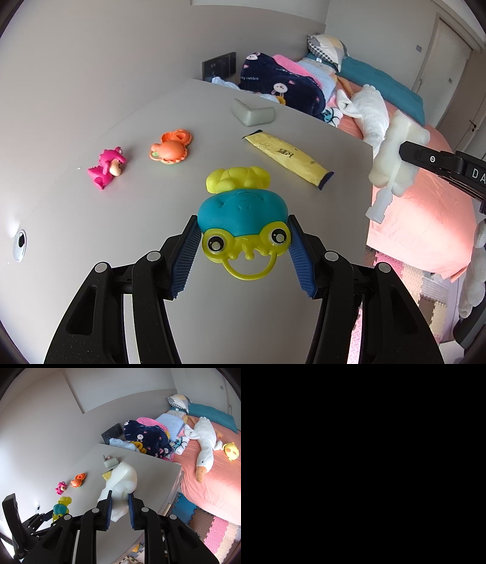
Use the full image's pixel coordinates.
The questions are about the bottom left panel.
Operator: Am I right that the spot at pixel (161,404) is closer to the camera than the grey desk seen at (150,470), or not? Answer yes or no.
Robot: no
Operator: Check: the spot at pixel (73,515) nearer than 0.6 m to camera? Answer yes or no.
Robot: yes
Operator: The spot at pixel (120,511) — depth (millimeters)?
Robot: roughly 115 mm
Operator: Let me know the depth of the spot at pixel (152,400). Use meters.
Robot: roughly 0.802 m
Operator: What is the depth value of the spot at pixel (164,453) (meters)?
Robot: roughly 0.499 m
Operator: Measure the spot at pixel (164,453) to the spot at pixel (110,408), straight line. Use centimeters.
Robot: roughly 45.7 cm
